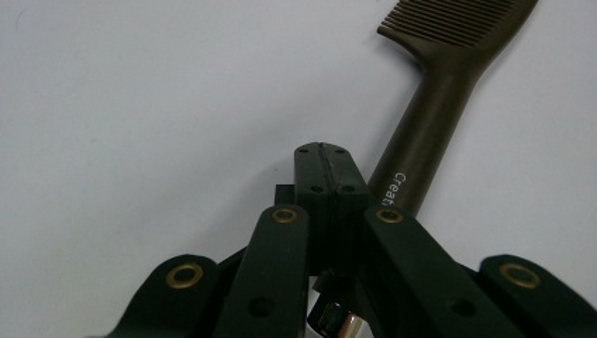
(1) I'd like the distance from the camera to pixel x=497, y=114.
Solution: approximately 12.3 cm
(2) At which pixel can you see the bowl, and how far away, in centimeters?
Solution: not in this picture
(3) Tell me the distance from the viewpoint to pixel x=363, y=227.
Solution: approximately 7.3 cm
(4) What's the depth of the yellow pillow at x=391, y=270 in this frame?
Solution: not visible
